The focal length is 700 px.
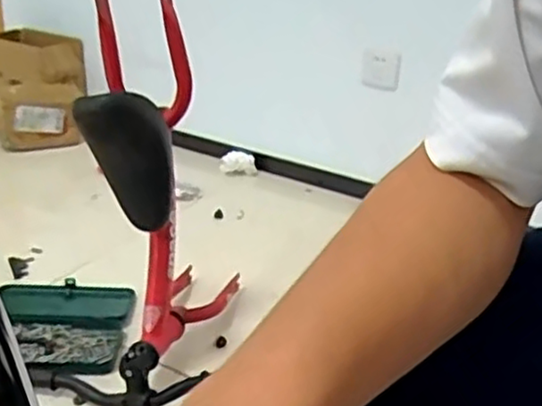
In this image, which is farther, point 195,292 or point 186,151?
point 186,151

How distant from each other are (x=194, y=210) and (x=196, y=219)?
35mm

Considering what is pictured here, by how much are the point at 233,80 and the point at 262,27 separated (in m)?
0.13

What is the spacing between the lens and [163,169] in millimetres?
1018

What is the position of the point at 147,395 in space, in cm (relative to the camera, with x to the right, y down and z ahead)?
(-17.7, 27.8, 101.4)

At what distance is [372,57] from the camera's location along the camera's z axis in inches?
62.67

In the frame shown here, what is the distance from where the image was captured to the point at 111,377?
1.11 m

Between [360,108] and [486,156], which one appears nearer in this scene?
[486,156]

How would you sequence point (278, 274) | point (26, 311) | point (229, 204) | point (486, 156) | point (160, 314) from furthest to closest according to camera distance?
point (229, 204) → point (278, 274) → point (26, 311) → point (160, 314) → point (486, 156)

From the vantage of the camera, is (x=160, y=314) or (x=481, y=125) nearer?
(x=481, y=125)

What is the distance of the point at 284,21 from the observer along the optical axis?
4.810 ft

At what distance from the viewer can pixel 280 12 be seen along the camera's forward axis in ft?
4.74

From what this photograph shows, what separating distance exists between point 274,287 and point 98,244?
0.38 m

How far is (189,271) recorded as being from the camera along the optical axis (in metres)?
1.36

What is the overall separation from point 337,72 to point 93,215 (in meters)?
0.64

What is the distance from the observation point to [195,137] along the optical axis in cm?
180.9

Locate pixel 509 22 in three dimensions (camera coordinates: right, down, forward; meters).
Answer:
(0.107, -0.081, 0.312)

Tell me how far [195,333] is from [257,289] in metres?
0.23

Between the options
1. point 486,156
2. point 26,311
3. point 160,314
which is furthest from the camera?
point 26,311

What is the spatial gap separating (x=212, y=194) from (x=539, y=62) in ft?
4.64

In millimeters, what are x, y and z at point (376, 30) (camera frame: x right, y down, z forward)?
(237, -387, 1569)

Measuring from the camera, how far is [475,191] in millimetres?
331

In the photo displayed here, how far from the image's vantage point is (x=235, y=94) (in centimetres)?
150.6
